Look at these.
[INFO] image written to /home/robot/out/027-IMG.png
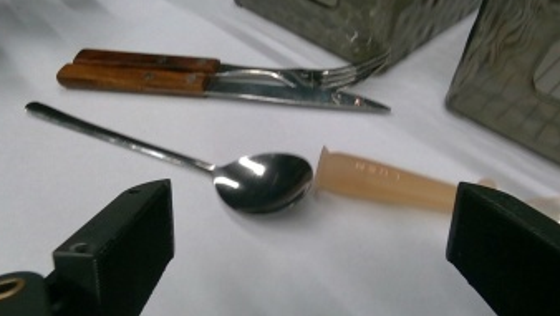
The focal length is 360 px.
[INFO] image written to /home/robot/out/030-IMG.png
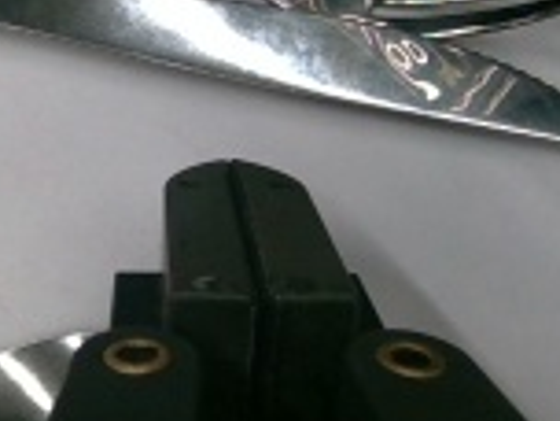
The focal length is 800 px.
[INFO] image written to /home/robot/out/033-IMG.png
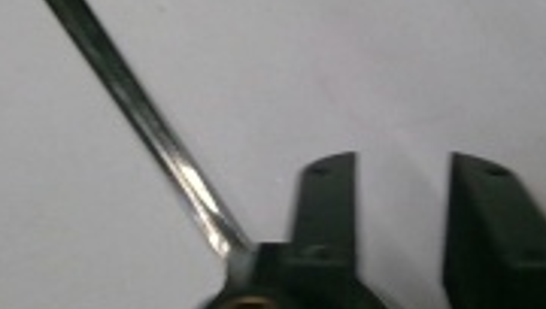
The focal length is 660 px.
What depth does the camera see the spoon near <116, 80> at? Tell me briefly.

Roughly 16.0 cm.

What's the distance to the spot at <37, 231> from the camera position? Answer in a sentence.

It's roughly 14.9 cm from the lens.

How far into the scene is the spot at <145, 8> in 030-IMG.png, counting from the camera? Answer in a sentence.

It's about 12.8 cm away.

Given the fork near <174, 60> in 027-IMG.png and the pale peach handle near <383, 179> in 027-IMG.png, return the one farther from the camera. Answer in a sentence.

The fork is further.

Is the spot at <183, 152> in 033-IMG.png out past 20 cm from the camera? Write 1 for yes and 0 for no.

0

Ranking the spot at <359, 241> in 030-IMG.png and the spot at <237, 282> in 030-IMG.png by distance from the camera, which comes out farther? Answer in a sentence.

It would be the spot at <359, 241> in 030-IMG.png.

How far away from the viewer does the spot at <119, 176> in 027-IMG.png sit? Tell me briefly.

18.1 cm, roughly.

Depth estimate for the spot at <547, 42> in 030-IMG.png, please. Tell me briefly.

Approximately 13.7 cm.

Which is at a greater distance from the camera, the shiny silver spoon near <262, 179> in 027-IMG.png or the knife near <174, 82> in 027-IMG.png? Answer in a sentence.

The knife is the more distant one.

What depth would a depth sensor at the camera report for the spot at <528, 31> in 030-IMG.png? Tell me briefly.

Roughly 13.7 cm from the viewpoint.

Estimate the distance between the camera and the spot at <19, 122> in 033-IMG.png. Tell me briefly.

16.2 cm or so.

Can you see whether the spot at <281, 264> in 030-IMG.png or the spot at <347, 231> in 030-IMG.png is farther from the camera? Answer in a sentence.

The spot at <347, 231> in 030-IMG.png is farther.

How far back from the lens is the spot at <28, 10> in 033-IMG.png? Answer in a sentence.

That's 17.5 cm.

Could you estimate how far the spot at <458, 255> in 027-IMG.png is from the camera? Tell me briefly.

Around 9.2 cm.

